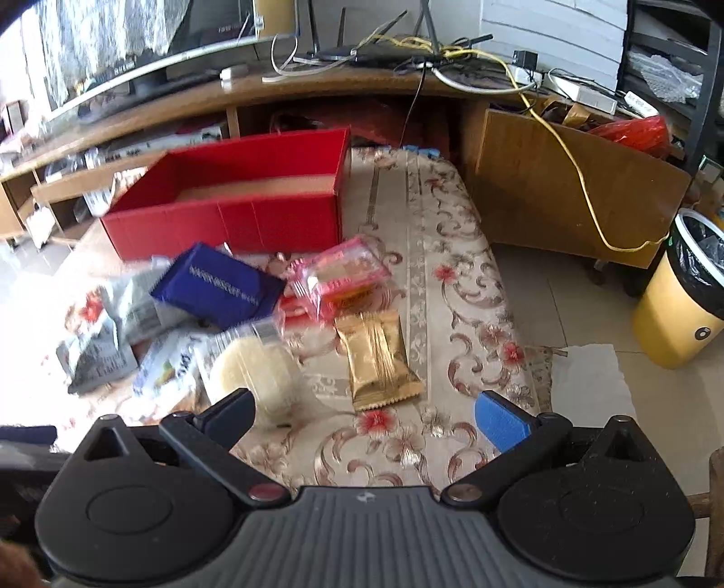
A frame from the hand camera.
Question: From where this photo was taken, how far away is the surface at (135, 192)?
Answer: Approx. 342 millimetres.

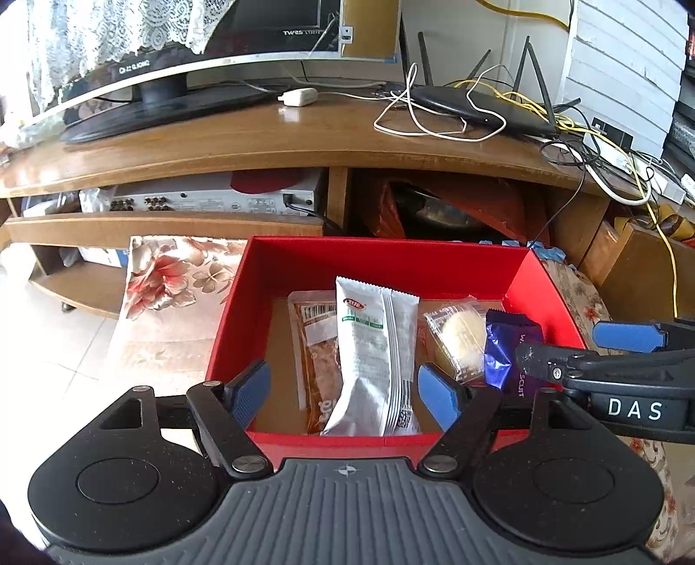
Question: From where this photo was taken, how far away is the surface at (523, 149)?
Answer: Approx. 352 millimetres.

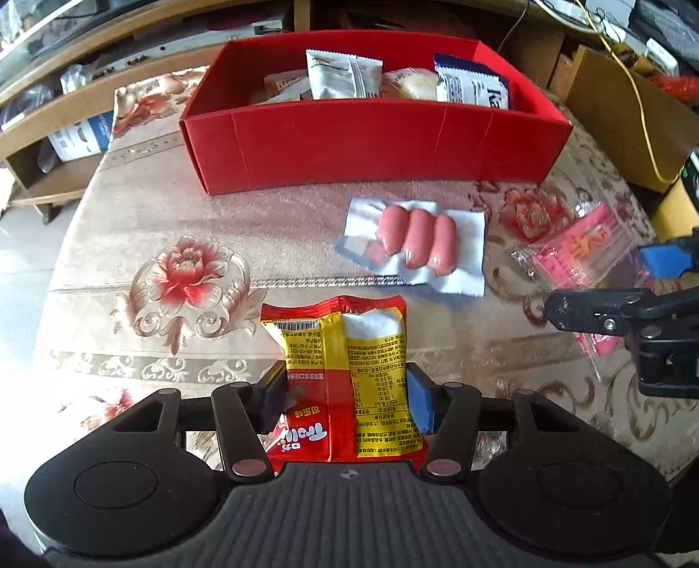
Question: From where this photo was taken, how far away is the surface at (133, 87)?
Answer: Approx. 315 millimetres.

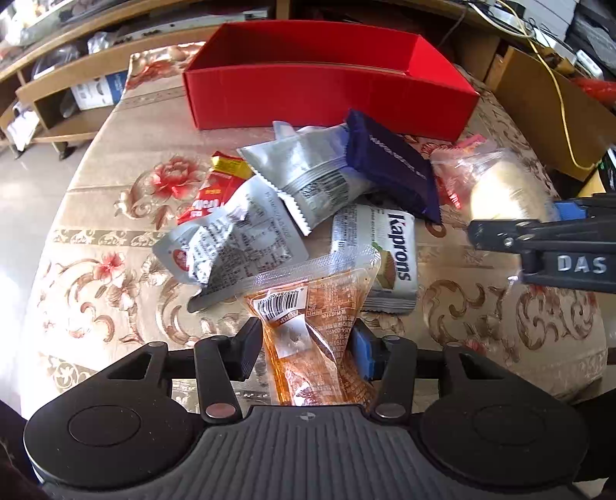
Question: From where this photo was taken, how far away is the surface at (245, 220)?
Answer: Approx. 174 millimetres.

